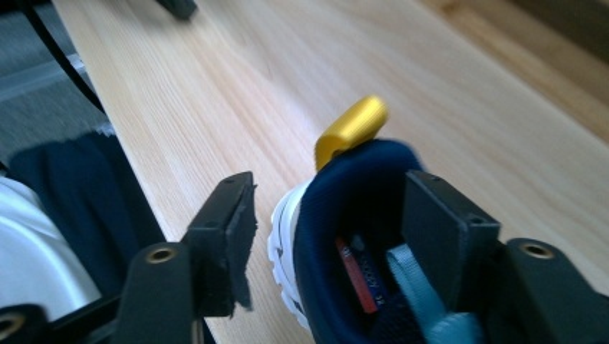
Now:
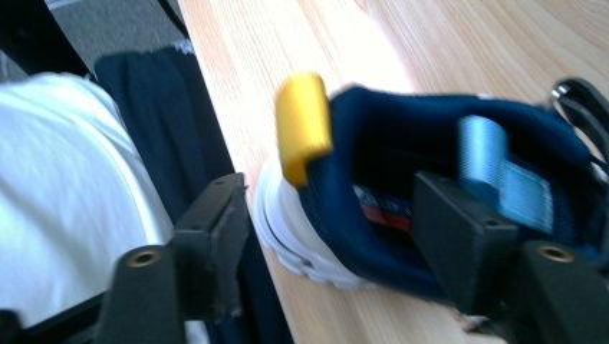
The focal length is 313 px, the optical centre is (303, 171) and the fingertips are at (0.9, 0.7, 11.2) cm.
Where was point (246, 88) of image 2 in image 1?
[170, 160]
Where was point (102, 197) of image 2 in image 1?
[25, 289]
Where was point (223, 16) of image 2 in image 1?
[141, 99]
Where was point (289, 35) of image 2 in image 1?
[207, 108]
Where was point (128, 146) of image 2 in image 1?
[54, 234]
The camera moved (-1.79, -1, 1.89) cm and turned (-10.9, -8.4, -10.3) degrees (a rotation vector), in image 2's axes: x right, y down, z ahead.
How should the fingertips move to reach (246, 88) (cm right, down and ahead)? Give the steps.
In image 1: (170, 160)
Lens distortion: small
Corrected for the turn = (170, 160) rotated by (10.9, 8.4, 10.3) degrees = (227, 82)
Disparity in x = 227 - 246 = -19 px
Pixels from centre = 227 - 303 = -76 px
Depth = (focal length × move right - pixels from centre × move ahead) / disparity = (313 × (-1.79) - (-76) × 1.89) / (-19) = (-560.27 - (-143.64)) / (-19) = -416.63 / (-19) = 21.9 cm
Right of the camera = (x - centre x) × depth / focal length = (246 - 303) × 21.9 / 313 = -4.0 cm
Down from the camera = (y - centre y) × depth / focal length = (88 - 171) × 21.9 / 313 = -5.8 cm
From the fingertips = (right, down, depth) - fingertips = (-4.0, -5.8, 21.9) - (0.9, 0.7, 11.2) = (-4.9, -6.5, 10.7) cm
Is that point where the fingertips would close? no
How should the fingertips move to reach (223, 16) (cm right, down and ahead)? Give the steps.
In image 1: (141, 99)
Lens distortion: small
Corrected for the turn = (141, 99) rotated by (10.9, 8.4, 10.3) degrees = (207, 15)
Disparity in x = 207 - 223 = -16 px
Pixels from centre = 207 - 303 = -96 px
Depth = (focal length × move right - pixels from centre × move ahead) / disparity = (313 × (-1.79) - (-96) × 1.89) / (-16) = (-560.27 - (-181.44)) / (-16) = -378.83 / (-16) = 23.7 cm
Right of the camera ≈ -6.1 cm
Down from the camera ≈ -11.9 cm
From the fingertips = (right, down, depth) - fingertips = (-6.1, -11.9, 23.7) - (0.9, 0.7, 11.2) = (-7.0, -12.6, 12.5) cm
Is that point where the fingertips would close? no
